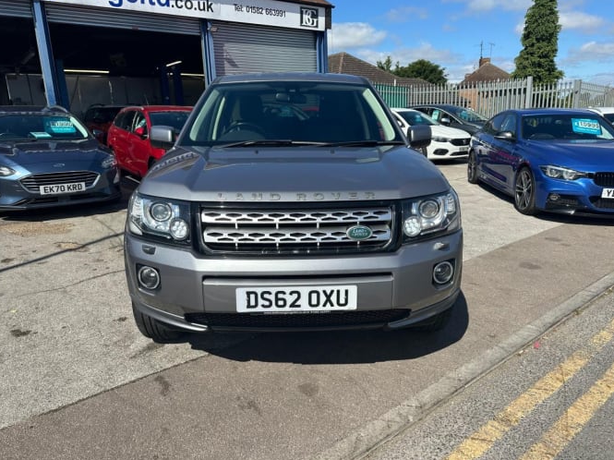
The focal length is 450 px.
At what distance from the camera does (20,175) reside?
19.2 feet

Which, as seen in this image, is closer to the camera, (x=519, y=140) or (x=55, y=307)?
(x=55, y=307)

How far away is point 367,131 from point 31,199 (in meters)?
4.88

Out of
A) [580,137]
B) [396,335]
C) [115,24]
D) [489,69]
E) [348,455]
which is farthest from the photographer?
[489,69]

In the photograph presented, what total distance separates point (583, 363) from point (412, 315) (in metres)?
1.24

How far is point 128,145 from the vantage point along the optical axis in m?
8.87

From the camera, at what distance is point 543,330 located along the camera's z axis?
318 cm

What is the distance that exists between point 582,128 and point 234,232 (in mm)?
6676

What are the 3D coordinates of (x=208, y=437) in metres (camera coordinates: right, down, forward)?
(-0.47, 0.99, 2.16)

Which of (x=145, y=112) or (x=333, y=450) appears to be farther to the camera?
(x=145, y=112)

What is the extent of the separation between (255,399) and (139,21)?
38.1 ft

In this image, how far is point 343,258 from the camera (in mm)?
2236

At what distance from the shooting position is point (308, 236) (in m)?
2.24

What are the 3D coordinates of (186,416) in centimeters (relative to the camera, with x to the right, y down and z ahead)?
(-62, 95, 231)

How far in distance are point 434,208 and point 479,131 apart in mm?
7167

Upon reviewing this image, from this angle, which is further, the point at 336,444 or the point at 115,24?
the point at 115,24

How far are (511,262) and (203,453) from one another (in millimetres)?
3673

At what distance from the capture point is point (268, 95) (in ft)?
11.6

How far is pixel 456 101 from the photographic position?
18966mm

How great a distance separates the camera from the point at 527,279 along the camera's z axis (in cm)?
415

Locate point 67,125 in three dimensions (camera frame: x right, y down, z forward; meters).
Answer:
(-3.94, -1.73, 7.38)

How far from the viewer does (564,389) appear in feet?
8.25

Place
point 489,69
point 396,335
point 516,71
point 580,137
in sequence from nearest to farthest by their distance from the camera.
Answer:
point 396,335 → point 580,137 → point 516,71 → point 489,69
